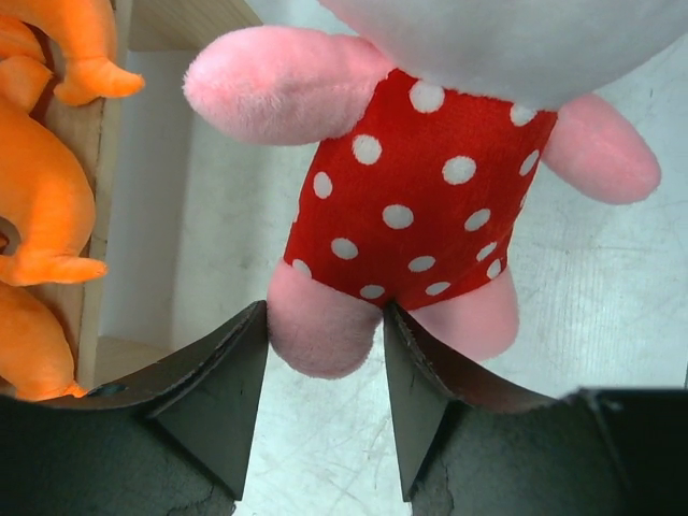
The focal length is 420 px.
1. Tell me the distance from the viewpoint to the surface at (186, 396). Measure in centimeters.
about 7.3cm
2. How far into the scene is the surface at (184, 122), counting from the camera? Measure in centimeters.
about 51.4cm
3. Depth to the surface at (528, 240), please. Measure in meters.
about 0.402m
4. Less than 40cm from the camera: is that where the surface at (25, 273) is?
yes
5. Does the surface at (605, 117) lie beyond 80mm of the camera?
yes
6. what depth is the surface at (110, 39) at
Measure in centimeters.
about 26.2cm
